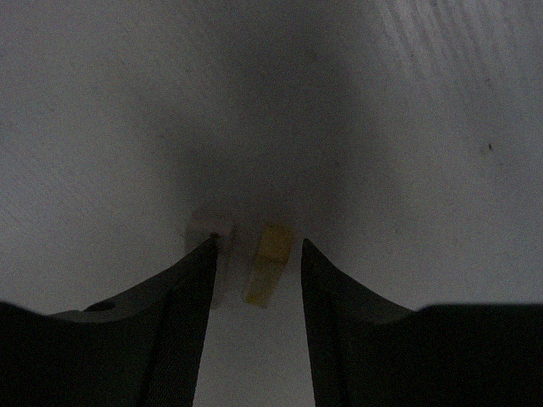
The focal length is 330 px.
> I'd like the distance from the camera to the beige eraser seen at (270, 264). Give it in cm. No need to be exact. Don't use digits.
Fourteen centimetres
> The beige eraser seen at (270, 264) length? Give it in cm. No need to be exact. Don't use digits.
Four centimetres
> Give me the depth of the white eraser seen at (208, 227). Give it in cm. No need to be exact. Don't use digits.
Fifteen centimetres
